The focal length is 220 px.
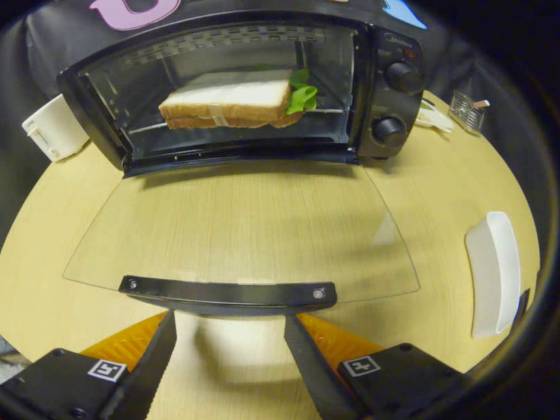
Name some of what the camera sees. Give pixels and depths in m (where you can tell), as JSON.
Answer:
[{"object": "table", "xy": [72, 242], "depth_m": 0.186}, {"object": "white dish", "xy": [493, 271]}, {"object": "white container", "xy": [54, 127]}, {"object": "glass door", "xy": [241, 232]}, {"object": "sandwich", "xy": [228, 101]}]

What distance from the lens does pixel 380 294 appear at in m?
0.159

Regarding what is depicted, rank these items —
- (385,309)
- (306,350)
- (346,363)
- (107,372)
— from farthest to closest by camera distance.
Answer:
(385,309) > (306,350) > (346,363) > (107,372)

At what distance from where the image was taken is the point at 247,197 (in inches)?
8.78

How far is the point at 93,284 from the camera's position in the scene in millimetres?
156

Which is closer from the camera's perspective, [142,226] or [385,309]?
[385,309]

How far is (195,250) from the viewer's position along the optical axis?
184mm

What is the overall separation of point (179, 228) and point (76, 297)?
5.96 inches

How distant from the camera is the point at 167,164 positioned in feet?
0.729

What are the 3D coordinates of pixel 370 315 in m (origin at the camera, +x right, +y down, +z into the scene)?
(0.076, 0.091, 0.148)

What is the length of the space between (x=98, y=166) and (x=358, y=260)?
0.405m

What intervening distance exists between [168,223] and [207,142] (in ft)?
0.365

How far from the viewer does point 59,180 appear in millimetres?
269

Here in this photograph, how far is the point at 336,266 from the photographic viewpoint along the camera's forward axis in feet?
0.575

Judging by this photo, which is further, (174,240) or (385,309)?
(174,240)

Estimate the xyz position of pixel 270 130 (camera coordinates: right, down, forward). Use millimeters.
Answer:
(-7, -101, 234)

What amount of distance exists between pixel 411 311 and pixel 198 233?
211mm

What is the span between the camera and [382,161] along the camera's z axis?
10.40 inches
